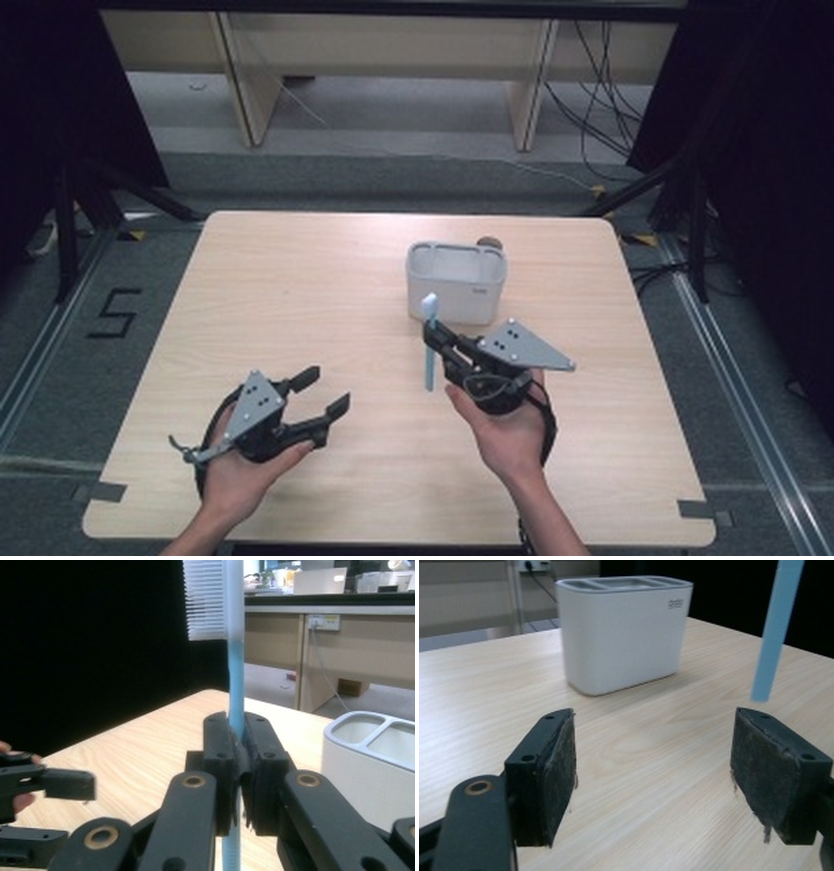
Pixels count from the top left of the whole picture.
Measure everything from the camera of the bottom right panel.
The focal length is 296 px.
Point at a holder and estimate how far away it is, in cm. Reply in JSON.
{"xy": [627, 632], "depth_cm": 30.7}
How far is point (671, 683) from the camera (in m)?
0.374
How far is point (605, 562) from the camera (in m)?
1.388
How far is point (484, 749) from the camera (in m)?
0.243
